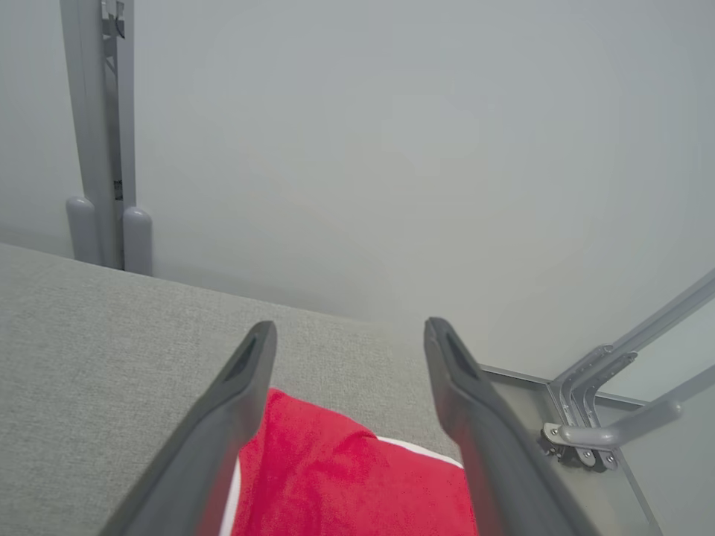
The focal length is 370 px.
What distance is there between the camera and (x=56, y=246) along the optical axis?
553mm

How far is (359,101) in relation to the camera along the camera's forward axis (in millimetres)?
454

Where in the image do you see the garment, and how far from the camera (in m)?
(351, 476), 0.187 m

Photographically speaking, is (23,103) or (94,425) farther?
(23,103)

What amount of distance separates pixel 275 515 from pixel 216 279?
509 mm

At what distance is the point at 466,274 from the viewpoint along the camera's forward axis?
2.032 feet

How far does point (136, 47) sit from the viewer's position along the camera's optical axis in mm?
412

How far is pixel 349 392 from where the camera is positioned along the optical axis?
0.943ft

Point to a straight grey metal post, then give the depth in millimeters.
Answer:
(98,148), 475 millimeters

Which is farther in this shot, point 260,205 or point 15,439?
point 260,205

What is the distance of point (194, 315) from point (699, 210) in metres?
0.699

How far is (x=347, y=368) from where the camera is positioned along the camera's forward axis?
306 mm

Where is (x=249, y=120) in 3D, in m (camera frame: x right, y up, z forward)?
(-0.134, 0.182, 0.465)

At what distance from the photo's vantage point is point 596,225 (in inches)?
22.10

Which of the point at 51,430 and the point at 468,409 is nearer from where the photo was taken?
the point at 468,409

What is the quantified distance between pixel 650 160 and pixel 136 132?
67.2 cm

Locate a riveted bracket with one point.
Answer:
(583, 432)

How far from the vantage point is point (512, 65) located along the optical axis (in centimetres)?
43.2

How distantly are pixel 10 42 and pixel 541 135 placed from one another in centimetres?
62.5

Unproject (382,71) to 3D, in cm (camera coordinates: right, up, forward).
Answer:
(2.8, 22.2, 43.4)
